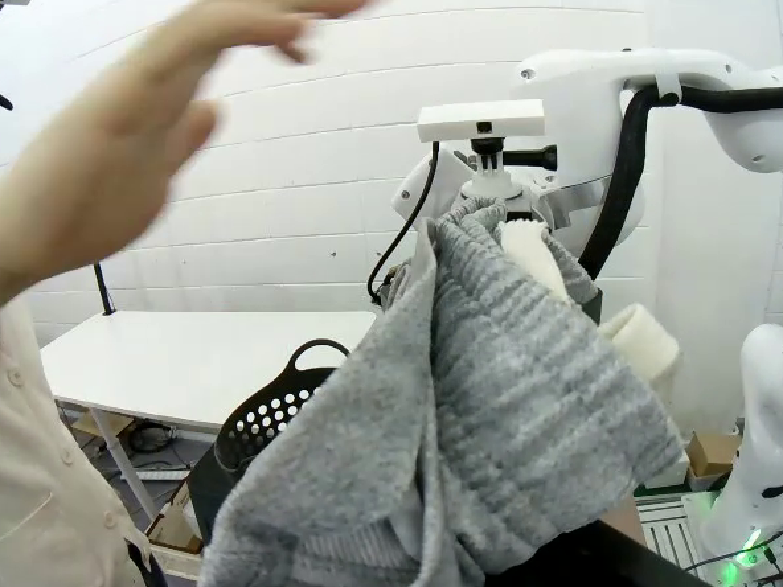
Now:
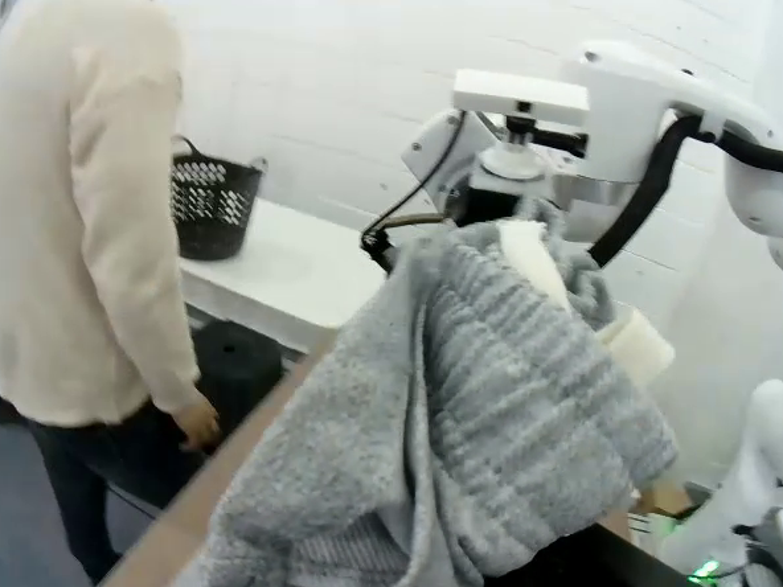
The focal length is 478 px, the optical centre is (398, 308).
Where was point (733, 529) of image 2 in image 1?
[762, 494]
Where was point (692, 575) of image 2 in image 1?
[738, 551]
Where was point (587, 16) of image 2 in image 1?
[465, 13]
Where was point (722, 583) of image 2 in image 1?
[775, 543]
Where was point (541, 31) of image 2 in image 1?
[426, 46]
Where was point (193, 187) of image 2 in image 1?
hidden
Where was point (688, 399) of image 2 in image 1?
[707, 344]
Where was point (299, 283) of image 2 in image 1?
hidden
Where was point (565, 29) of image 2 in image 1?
[448, 35]
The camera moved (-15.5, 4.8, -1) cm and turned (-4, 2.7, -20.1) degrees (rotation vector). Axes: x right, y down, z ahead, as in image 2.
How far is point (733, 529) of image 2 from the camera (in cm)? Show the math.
In image 1: (762, 494)
Lens distortion: too large to triangulate
Estimated depth ≈ 62.5 cm
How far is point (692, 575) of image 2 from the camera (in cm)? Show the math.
In image 1: (738, 551)
Lens distortion: too large to triangulate
Estimated depth ≈ 66.4 cm
